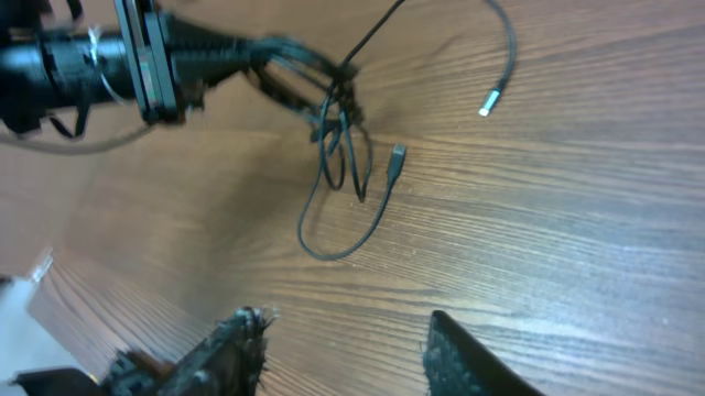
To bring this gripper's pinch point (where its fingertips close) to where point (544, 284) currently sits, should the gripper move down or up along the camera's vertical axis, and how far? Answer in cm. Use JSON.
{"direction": "down", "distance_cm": 3.8}

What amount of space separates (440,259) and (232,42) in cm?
26.4

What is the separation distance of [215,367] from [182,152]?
26.21 inches

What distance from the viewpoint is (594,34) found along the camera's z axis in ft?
1.16

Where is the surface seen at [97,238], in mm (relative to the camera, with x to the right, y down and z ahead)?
(-494, 83, 695)

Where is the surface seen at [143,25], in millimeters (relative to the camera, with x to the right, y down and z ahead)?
(-150, -125, 259)

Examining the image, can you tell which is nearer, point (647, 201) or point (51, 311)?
point (647, 201)

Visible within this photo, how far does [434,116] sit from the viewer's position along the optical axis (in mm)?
410

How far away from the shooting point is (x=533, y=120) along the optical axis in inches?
13.81

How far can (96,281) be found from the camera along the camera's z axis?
0.64m

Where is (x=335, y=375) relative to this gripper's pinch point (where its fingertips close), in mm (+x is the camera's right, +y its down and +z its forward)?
(-14, 144, 259)

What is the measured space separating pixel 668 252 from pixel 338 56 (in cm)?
45.0

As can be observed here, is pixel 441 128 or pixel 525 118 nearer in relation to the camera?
pixel 525 118

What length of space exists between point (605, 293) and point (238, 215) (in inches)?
17.03

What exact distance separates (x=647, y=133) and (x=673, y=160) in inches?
1.16

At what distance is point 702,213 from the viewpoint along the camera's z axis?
26.2 cm

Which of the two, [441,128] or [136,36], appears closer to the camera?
[136,36]

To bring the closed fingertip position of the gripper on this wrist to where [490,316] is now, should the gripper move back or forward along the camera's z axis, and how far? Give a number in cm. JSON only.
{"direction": "forward", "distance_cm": 21.1}

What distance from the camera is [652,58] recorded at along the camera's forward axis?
0.32 metres

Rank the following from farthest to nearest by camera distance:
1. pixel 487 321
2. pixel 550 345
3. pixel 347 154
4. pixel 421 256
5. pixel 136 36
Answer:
pixel 347 154, pixel 421 256, pixel 487 321, pixel 550 345, pixel 136 36

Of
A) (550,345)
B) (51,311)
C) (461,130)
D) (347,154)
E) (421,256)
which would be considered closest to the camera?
(550,345)

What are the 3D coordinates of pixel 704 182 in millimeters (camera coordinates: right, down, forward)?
(268, -11, 268)

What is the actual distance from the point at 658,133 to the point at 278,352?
0.42m

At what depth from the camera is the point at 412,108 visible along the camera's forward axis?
0.43 metres

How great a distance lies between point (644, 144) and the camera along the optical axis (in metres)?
0.30

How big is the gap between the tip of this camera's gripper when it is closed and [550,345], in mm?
254

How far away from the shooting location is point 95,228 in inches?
28.17
